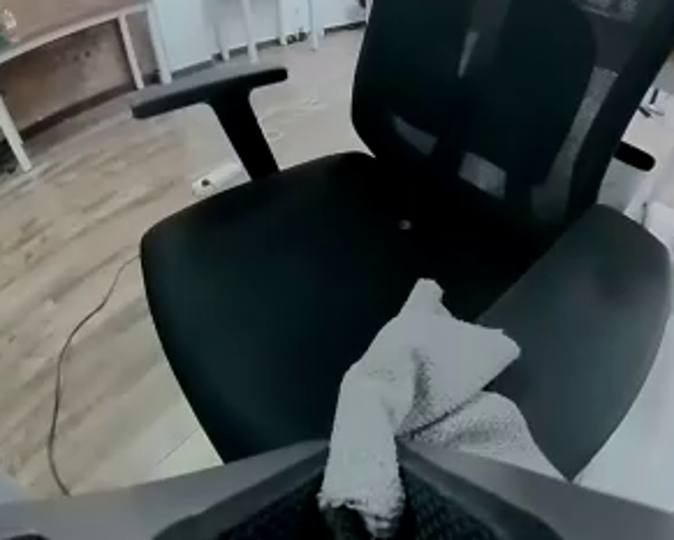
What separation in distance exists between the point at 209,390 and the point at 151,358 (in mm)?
657

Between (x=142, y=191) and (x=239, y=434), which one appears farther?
(x=142, y=191)

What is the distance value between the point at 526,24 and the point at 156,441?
1.014 m

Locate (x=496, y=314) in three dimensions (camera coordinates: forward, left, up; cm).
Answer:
(15.5, -7.6, -2.1)

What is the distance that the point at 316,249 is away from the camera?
46.9 cm

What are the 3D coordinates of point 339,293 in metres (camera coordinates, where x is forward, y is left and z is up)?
(0.416, -0.003, -0.028)

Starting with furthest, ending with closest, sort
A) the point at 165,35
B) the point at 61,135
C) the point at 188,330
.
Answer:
the point at 165,35 → the point at 61,135 → the point at 188,330

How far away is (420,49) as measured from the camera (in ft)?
1.438

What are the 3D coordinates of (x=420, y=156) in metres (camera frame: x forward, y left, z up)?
(0.518, -0.128, 0.178)

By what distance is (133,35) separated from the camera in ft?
7.906

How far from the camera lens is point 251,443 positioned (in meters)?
0.311

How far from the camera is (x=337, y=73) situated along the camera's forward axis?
254.5 centimetres

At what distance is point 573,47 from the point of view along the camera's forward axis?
0.282 metres

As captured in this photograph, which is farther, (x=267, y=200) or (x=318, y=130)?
(x=318, y=130)

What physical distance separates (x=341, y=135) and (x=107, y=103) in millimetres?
2206

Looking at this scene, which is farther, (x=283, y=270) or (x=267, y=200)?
(x=267, y=200)

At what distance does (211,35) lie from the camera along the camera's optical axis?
2.812 metres

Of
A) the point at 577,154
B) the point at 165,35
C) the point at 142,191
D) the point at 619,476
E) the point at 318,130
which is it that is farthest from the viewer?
the point at 165,35

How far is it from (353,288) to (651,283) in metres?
0.308

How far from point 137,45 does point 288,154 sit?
217.9 centimetres

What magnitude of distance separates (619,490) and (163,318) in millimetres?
839

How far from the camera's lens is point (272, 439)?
30.6 cm

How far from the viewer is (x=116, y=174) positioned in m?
1.626
